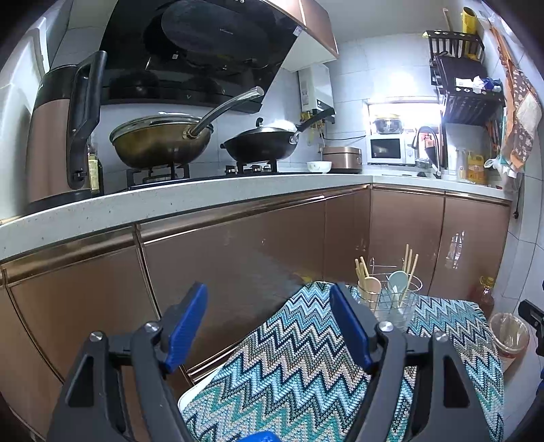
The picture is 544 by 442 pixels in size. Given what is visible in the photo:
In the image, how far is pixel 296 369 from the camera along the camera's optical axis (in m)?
0.329

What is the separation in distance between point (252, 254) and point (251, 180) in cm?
16.1

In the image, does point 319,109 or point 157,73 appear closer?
point 157,73

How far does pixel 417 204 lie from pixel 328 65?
157.5 cm

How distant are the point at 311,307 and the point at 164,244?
1.341ft

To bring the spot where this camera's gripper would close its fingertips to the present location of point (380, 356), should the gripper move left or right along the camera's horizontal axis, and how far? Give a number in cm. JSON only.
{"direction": "right", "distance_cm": 4.5}

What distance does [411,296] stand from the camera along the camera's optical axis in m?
0.359

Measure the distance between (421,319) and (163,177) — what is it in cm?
81.1

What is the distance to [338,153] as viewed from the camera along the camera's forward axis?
4.752 feet

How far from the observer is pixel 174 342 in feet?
0.238

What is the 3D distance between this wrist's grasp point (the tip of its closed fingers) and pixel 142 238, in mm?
240

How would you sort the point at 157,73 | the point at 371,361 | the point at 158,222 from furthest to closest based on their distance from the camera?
the point at 157,73
the point at 158,222
the point at 371,361

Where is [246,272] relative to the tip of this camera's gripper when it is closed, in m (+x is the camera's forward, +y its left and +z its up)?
(0.316, 0.050, -0.060)

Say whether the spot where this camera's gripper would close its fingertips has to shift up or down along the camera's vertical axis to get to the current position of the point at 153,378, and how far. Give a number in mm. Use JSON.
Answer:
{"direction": "down", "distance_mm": 17}

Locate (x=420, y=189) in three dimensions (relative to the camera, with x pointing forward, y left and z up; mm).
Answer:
(901, -820, 215)

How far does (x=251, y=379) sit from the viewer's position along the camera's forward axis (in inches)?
12.14

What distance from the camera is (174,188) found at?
298mm

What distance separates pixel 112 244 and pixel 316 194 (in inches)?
21.71

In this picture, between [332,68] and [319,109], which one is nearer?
[319,109]

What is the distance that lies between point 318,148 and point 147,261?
5.517ft

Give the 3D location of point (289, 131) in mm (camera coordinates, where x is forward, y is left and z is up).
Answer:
(733, -76, 372)

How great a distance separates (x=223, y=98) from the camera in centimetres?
87.3

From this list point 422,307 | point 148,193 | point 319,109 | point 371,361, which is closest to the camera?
point 371,361

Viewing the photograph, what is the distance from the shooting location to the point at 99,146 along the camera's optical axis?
559 mm

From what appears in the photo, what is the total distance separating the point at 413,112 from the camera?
121.0 centimetres

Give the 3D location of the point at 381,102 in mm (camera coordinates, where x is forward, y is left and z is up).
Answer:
(1340, -950, 1074)

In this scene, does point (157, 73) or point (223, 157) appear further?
point (223, 157)
